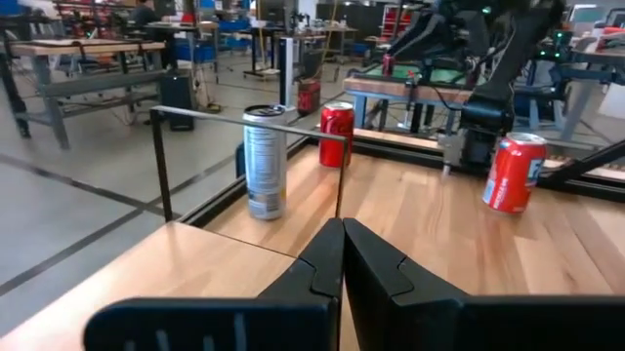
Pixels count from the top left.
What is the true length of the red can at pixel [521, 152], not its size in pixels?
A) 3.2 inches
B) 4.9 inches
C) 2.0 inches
B
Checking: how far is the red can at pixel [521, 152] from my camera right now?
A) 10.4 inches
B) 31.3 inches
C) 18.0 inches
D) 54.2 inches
C
